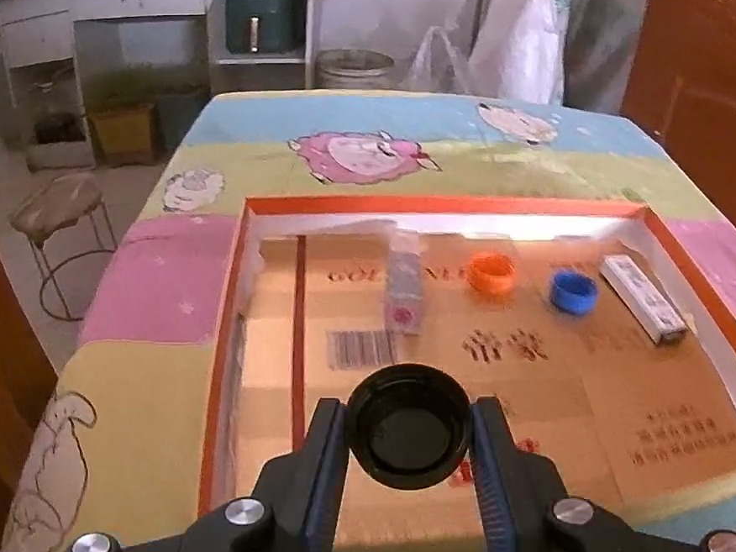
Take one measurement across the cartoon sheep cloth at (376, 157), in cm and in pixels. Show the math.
Actual size ≈ 11.4 cm
Endpoints: (303, 158), (429, 157)
Size in pixels = √((429 - 303)² + (158 - 157)²) = 126 px
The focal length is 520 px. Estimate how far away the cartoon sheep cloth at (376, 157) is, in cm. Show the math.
Depth = focal length × actual size / size in pixels = 520 × 11.4 / 126 = 47.0 cm
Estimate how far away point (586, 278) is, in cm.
31.9
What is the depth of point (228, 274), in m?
0.266
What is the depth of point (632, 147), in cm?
55.3
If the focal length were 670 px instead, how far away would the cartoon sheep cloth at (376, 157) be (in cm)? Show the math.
Depth = focal length × actual size / size in pixels = 670 × 11.4 / 126 = 60.6 cm
